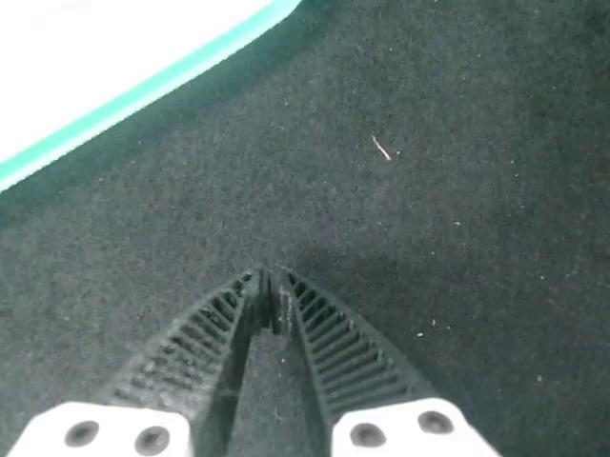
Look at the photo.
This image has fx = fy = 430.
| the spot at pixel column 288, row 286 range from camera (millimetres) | 119 |
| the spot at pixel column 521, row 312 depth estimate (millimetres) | 137 |
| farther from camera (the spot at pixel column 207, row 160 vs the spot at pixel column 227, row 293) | spot at pixel column 207, row 160 |
